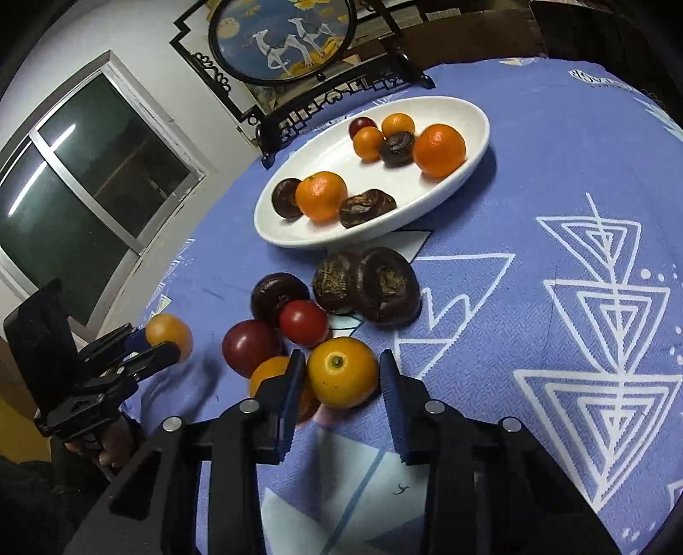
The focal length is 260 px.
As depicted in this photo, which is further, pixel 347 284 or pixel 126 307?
pixel 126 307

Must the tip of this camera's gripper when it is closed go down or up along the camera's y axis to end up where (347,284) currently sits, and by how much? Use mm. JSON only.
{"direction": "up", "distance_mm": 40}

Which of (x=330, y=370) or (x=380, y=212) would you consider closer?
(x=330, y=370)

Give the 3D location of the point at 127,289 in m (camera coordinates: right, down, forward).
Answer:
(-1.038, -0.008, 0.950)

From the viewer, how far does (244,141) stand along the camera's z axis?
1.297m

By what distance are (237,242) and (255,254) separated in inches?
2.72

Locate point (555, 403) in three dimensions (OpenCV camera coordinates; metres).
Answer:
(0.092, 0.049, 0.079)

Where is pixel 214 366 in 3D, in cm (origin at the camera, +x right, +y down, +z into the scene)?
(-11.4, 6.7, 20.7)

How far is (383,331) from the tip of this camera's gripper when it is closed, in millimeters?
32

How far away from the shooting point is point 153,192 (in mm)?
1052

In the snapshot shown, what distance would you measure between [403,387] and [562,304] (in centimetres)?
9.4

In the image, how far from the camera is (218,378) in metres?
0.196

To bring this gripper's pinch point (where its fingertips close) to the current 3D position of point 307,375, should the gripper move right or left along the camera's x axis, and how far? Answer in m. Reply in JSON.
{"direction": "left", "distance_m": 0.019}

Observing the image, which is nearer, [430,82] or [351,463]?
[351,463]

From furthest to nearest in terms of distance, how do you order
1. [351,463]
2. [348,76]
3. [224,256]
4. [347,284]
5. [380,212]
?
[348,76] → [224,256] → [380,212] → [347,284] → [351,463]

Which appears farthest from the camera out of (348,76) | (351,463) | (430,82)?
(348,76)

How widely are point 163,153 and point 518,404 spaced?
5.359ft

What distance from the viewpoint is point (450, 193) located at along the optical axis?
15.6 cm

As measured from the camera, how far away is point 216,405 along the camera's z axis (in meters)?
0.178

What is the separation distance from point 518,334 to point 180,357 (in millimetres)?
214

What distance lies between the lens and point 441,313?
0.137 m

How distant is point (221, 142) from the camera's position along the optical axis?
1.193 meters

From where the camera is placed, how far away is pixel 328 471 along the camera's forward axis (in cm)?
11.1

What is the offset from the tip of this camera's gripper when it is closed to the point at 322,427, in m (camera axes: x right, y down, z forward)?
(-0.013, 0.038, 0.001)

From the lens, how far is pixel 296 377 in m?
0.104

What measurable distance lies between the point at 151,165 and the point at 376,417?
1.563 metres

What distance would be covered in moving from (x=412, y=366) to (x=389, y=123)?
0.239m
